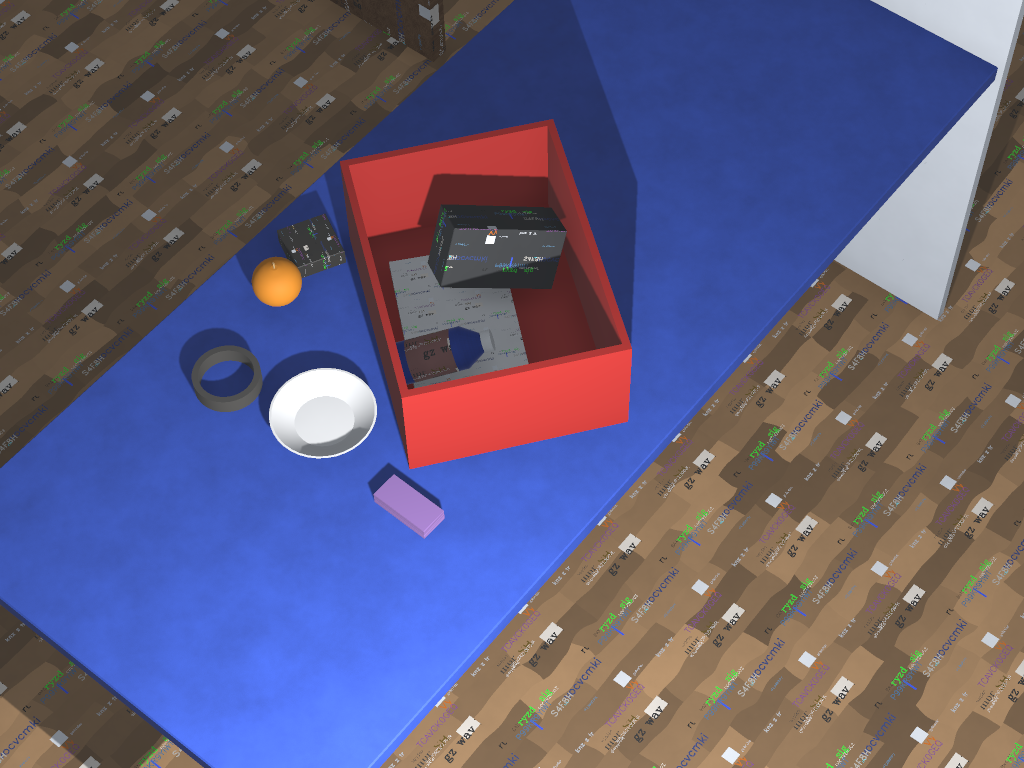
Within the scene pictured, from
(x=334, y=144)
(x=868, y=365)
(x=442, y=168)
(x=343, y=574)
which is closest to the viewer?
(x=343, y=574)

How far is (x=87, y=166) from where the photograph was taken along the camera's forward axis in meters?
3.830

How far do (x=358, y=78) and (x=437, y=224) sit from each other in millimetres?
1249

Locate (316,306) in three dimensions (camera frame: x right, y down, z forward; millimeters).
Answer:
(-273, -108, 2840)

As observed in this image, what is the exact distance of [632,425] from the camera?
2.720 m

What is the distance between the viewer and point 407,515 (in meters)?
2.625

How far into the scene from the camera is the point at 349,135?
3.863 metres

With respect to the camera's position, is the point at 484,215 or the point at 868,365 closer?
the point at 484,215

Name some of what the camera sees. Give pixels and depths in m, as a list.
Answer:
- block [409,506]: 2.632 m
- box [496,247]: 2.751 m

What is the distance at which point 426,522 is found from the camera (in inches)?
103.09

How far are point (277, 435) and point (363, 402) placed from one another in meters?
0.125

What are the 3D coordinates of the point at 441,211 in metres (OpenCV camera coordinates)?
(-0.096, -0.234, 2.755)

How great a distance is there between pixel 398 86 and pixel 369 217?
1.122m

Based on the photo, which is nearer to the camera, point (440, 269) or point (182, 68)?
point (440, 269)

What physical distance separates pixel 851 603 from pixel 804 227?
70.6 centimetres

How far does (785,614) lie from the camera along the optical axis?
3277 mm

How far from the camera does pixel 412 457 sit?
266.5cm

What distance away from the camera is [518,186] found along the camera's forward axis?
288.7 cm
